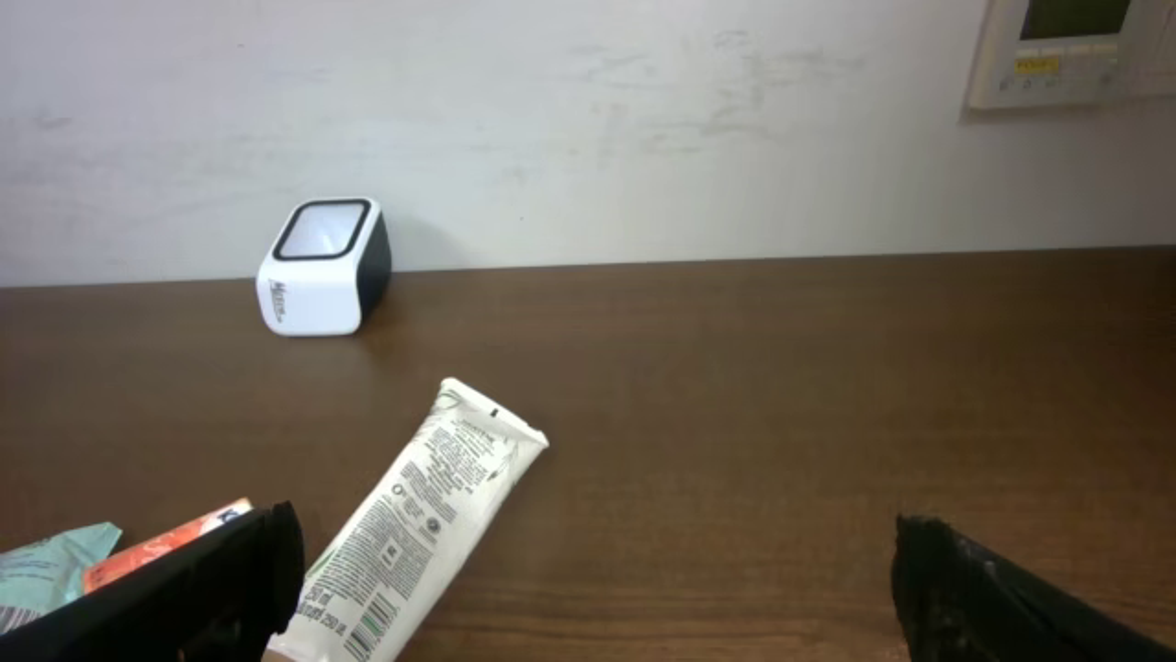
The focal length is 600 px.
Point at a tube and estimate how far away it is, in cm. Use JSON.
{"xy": [381, 572], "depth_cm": 25.4}
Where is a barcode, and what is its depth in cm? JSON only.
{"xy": [370, 631], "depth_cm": 23.7}
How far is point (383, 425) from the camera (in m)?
0.41
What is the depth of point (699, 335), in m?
0.49
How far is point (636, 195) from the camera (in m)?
0.60
